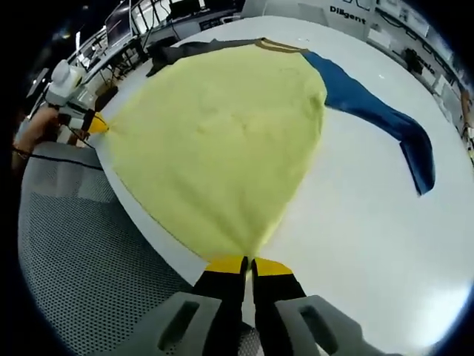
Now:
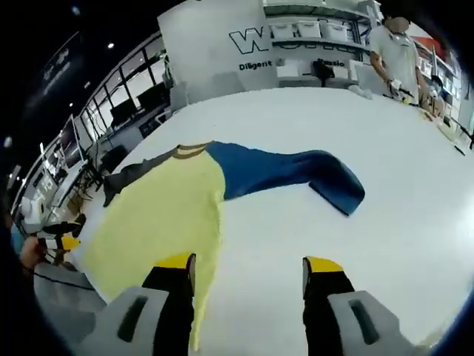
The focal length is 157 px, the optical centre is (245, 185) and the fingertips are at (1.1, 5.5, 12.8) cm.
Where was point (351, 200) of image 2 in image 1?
[423, 182]
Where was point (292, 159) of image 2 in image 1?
[394, 111]
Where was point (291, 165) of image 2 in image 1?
[392, 116]
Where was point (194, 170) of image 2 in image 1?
[284, 65]
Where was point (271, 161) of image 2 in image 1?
[372, 99]
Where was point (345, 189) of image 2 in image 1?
[422, 169]
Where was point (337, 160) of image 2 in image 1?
[429, 141]
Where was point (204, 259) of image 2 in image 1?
[292, 158]
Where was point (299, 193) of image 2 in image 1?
[389, 146]
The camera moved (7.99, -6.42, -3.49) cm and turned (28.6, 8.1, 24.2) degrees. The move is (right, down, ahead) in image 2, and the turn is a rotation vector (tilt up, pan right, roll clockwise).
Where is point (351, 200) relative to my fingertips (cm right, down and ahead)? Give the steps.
Match in image 1: (423, 182)
Lens distortion: too large to triangulate
Estimated depth ≈ 20.0 cm
Right of the camera ≈ 16.1 cm
Down from the camera ≈ 2.2 cm
From the fingertips = (right, down, depth) - fingertips = (16.1, 2.2, 20.0) - (1.1, 5.5, 12.8) = (15.0, -3.3, 7.2) cm
Would the fingertips close on that exact spot? no
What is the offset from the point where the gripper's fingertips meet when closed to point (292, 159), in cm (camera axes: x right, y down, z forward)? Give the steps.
Match in image 1: (394, 111)
Lens distortion: too large to triangulate
Estimated depth ≈ 26.5 cm
Right of the camera ≈ 8.2 cm
Down from the camera ≈ -4.6 cm
From the fingertips = (right, down, depth) - fingertips = (8.2, -4.6, 26.5) - (1.1, 5.5, 12.8) = (7.1, -10.1, 13.7) cm
Would the fingertips close on that exact spot? no
